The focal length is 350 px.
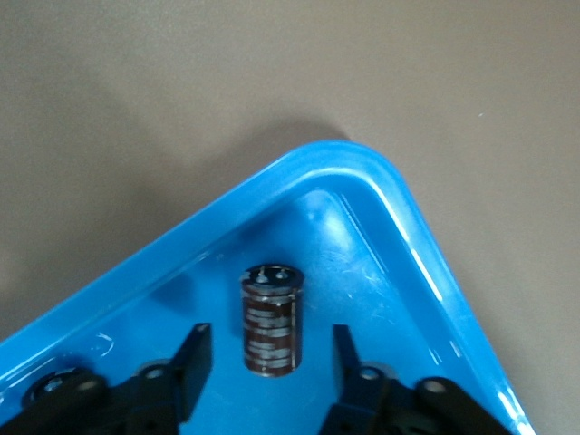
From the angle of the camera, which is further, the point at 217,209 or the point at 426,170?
the point at 426,170

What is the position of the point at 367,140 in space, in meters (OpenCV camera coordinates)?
(0.036, -0.039, 0.168)

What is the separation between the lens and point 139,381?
111mm

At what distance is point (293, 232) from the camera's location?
0.173m

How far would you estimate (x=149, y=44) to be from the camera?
0.478 feet

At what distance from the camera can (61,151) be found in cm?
15.2

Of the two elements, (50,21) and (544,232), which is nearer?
(50,21)

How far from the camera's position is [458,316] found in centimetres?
16.4

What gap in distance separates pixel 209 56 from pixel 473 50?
12.2 centimetres

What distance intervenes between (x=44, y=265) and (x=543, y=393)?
304mm

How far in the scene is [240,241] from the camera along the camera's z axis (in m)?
0.170

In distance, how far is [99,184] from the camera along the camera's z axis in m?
0.158

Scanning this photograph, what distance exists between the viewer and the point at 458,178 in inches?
7.08

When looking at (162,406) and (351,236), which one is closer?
(162,406)

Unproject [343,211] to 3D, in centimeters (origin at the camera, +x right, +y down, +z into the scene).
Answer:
(2.4, -0.5, 17.2)

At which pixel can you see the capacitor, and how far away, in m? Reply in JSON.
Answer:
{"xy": [272, 316], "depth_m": 0.147}

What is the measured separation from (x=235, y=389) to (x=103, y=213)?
0.381 ft

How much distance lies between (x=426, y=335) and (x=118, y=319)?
162mm
